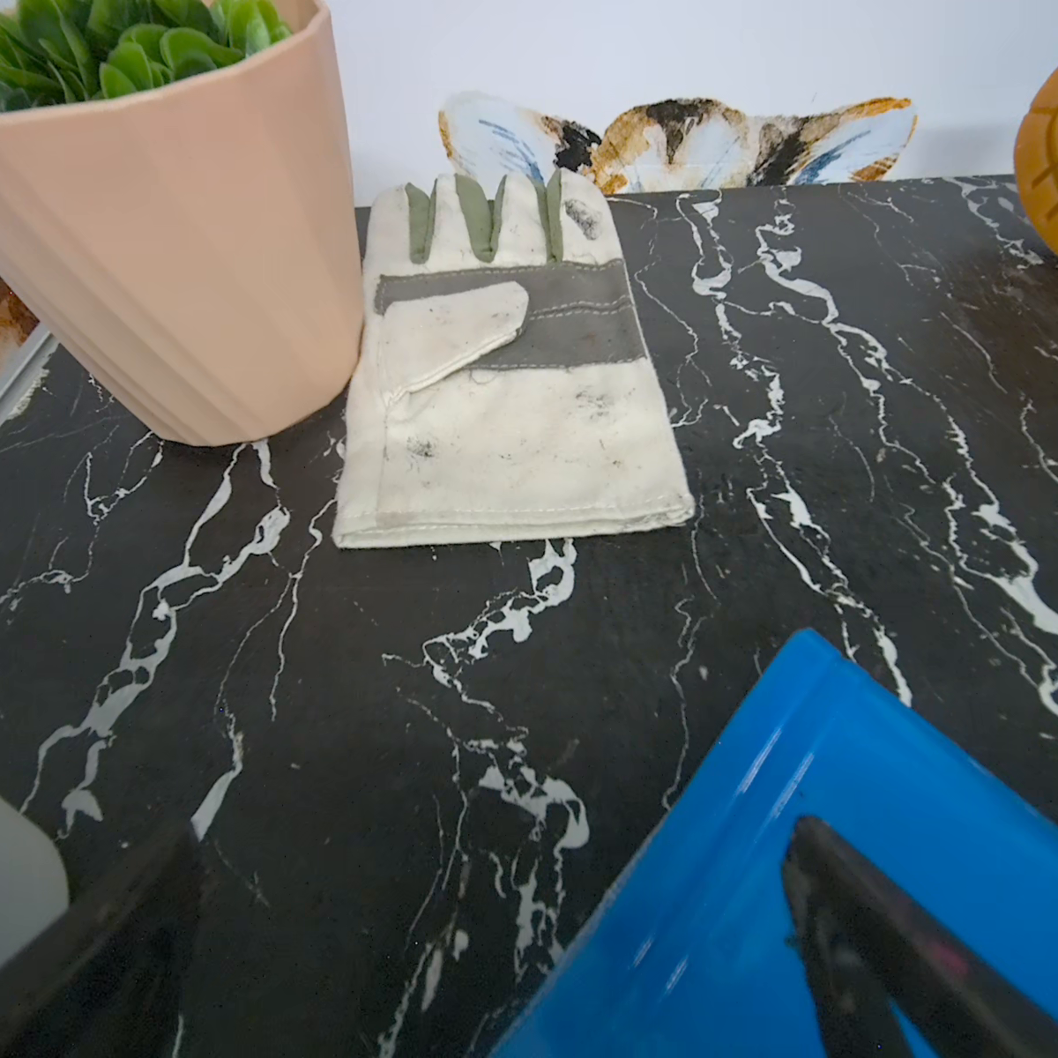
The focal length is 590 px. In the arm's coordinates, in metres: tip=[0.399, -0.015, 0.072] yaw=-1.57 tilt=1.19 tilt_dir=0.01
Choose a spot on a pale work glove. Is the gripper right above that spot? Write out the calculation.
Pale work glove: pixel (514, 385)
Going straight down, the gripper lands at: (508, 924)
Offset right in the picture ≈ 0.006 m
Offset up in the picture ≈ 0.181 m
Picture right, in the arm's axes = (cos(yaw), sin(yaw)) = (cos(-1.57), sin(-1.57)) = (0.001, -1.000)
Picture up, in the arm's axes = (-sin(yaw), cos(yaw)) = (1.000, 0.001)
Move = offset right · picture right + offset up · picture up = 0.006 · (0.001, -1.000) + 0.181 · (1.000, 0.001) = (0.181, -0.006) m
Target = tip + move = (0.399, -0.015) + (0.181, -0.006) = (0.580, -0.021) m
Length of the move = √(0.181² + (-0.006)²) = 0.181 m
Lined up (within 0.02 m)? 0.181 ≥ 0.02, so no
